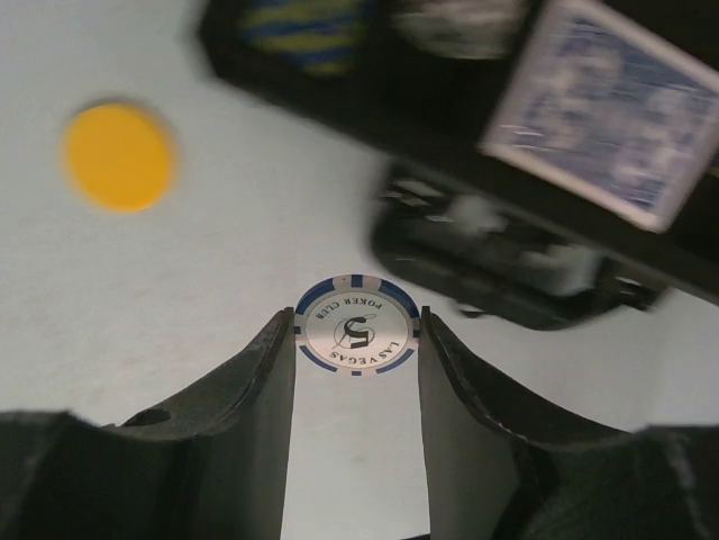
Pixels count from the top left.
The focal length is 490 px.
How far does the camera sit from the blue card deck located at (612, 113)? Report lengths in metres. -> roughly 0.196 m
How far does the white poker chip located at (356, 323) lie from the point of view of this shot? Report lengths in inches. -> roughly 5.8 in
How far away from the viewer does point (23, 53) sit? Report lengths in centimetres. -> roughly 21.4 cm
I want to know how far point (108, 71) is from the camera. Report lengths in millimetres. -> roughly 220 mm
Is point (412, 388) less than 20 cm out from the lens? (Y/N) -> N
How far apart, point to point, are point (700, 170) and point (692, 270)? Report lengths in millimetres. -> roughly 50 mm
